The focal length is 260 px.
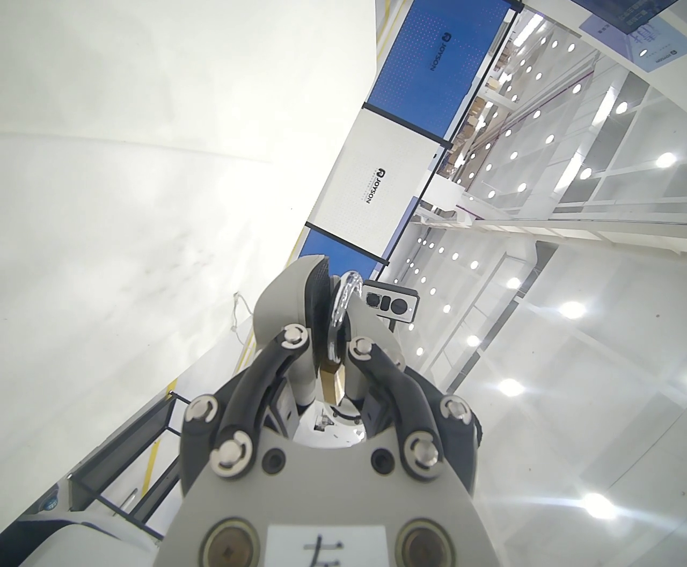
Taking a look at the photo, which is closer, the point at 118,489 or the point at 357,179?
the point at 118,489

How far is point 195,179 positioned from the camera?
197mm

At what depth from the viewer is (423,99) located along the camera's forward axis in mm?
2615

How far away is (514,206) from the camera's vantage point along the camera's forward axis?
5.991 meters

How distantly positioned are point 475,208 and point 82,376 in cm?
777.5

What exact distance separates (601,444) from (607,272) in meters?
2.835

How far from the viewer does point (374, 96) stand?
8.834 ft

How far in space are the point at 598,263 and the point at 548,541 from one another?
4896mm

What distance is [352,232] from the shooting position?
311.3 centimetres

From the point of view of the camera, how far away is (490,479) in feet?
16.601

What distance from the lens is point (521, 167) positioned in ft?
19.434

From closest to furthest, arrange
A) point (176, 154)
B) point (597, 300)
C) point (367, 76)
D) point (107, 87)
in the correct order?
1. point (107, 87)
2. point (176, 154)
3. point (367, 76)
4. point (597, 300)

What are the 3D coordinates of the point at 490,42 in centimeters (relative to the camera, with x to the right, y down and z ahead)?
(157.5, -242.3, 237.3)

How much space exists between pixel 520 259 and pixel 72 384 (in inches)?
289.35

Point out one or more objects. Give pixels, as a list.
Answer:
- lock [331,383]

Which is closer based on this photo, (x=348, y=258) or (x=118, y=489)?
(x=118, y=489)

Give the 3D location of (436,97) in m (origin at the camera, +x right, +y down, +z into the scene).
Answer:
(1.066, -1.934, 2.592)

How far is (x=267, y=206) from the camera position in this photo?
0.355 meters
